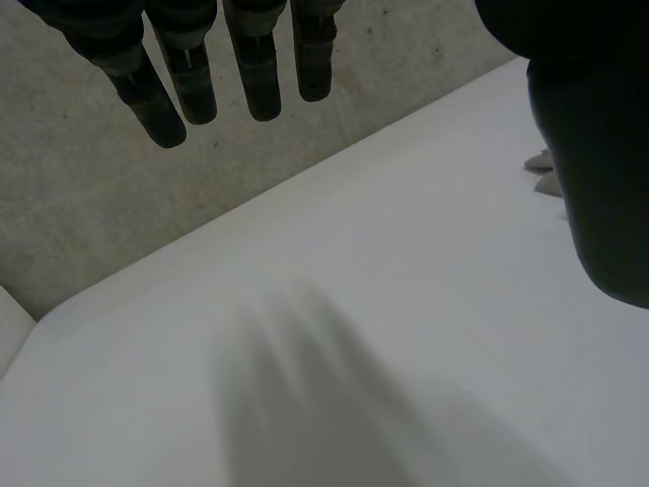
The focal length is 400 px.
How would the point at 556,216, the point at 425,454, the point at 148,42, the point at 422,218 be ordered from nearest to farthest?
the point at 425,454
the point at 556,216
the point at 422,218
the point at 148,42

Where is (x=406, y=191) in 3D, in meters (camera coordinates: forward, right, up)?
(0.413, 0.084, 0.058)

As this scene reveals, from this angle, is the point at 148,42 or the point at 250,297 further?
the point at 148,42

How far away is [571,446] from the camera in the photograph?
147mm

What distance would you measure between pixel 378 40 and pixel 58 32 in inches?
18.07

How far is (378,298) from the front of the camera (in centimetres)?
27.3

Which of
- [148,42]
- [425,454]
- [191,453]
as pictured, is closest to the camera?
[425,454]

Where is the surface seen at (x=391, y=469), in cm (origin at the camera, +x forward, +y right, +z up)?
(16.8, 2.8, -9.4)

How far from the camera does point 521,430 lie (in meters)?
0.159

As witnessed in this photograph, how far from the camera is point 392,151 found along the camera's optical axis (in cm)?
55.5

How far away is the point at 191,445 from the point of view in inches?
8.94

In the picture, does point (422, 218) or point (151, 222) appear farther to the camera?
point (151, 222)

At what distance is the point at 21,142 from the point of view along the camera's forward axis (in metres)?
0.519

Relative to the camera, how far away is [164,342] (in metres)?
0.346

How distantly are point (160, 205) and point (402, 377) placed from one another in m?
0.510

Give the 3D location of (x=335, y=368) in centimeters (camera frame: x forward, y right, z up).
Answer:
(23.2, 0.6, -7.1)

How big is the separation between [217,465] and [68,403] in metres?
0.196

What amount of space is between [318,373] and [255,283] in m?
0.155

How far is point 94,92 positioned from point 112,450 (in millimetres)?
473

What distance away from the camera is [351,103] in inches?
26.34

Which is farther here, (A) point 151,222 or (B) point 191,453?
(A) point 151,222

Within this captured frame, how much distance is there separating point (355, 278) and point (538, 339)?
143 millimetres

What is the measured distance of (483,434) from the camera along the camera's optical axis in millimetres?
164
